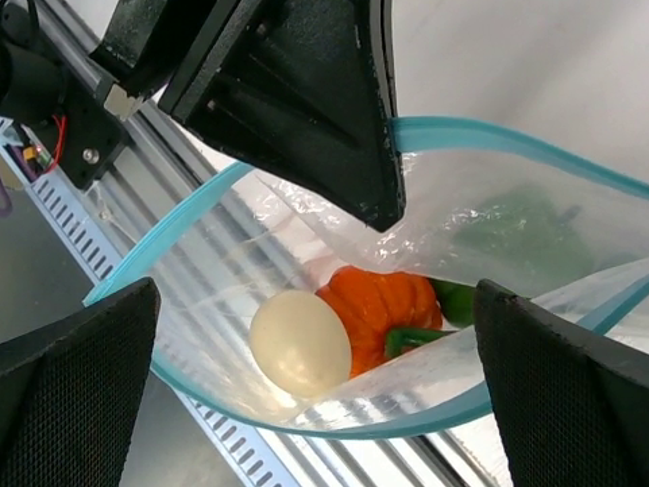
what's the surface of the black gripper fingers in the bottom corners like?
they're covered in a fine, mesh-like texture of tiny bumps.
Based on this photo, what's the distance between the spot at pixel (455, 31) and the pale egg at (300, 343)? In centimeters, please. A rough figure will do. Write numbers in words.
Twenty-five centimetres.
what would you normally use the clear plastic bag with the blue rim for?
it's normally used for storing food or other small items.
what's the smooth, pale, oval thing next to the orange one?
it looks like an egg.
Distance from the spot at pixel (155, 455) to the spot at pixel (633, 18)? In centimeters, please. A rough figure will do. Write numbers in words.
Fifty centimetres.
